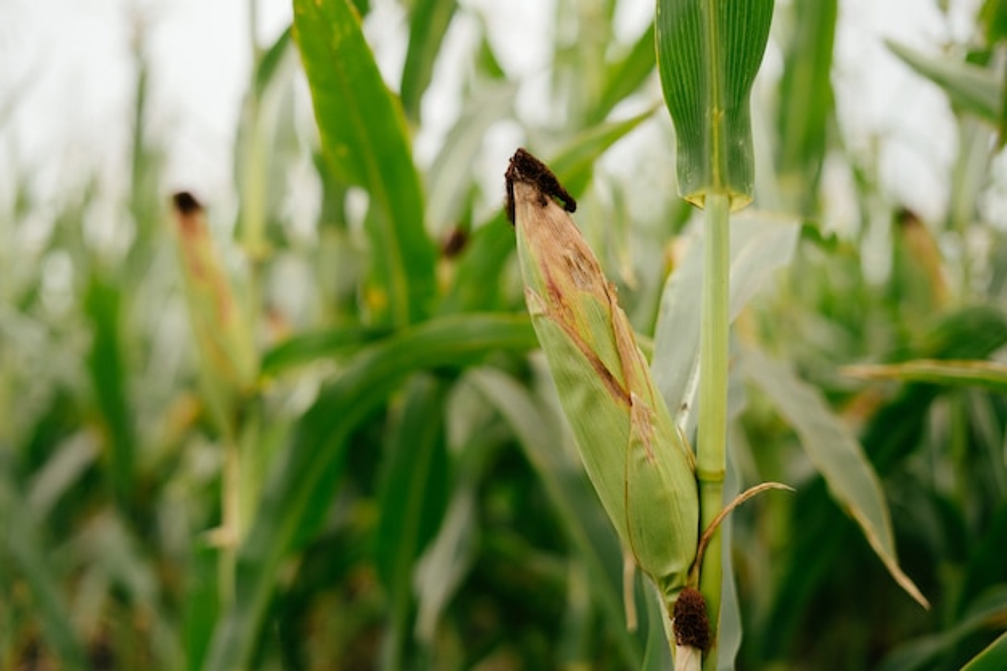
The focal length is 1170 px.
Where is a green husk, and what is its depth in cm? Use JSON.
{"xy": [605, 388], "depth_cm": 54.9}
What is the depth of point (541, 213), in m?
0.564
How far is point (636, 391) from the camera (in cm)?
55.1
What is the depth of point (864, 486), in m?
0.758
